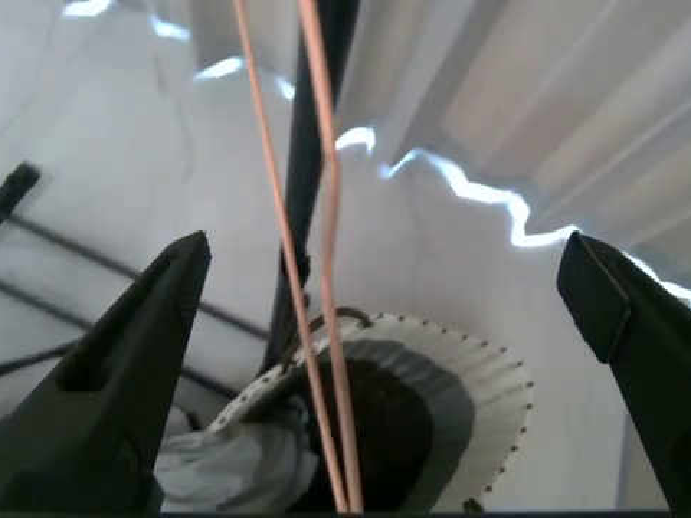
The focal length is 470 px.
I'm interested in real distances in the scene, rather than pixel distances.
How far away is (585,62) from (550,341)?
675mm

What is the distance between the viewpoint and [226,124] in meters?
1.234

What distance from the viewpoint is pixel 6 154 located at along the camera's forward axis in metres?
1.119

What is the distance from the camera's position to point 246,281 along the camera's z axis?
43.80 inches

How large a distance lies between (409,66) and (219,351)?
743 mm

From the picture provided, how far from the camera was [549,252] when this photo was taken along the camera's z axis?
4.155 ft

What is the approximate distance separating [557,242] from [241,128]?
90.9 cm

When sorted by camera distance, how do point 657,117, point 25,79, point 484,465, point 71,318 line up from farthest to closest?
1. point 25,79
2. point 71,318
3. point 657,117
4. point 484,465

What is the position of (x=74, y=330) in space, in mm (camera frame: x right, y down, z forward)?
(-585, 154, 1009)

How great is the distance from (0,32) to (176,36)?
43.9 cm

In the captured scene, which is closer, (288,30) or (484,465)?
(484,465)

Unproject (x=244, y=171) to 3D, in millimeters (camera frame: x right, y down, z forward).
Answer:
(-260, -223, 1201)

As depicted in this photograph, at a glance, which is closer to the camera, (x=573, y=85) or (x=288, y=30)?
(x=573, y=85)

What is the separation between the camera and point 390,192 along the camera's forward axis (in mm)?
1247

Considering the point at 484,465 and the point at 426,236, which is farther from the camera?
the point at 426,236

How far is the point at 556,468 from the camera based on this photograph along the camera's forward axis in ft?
3.580

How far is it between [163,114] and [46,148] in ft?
0.944

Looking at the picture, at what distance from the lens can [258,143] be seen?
1242mm

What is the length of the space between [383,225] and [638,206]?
0.599m

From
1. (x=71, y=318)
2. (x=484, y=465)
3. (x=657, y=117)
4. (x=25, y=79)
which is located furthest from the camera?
(x=25, y=79)

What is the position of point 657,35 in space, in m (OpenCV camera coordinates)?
(0.515, -0.370, 0.759)

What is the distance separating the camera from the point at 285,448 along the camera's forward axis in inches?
32.50

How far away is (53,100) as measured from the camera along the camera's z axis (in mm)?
1183
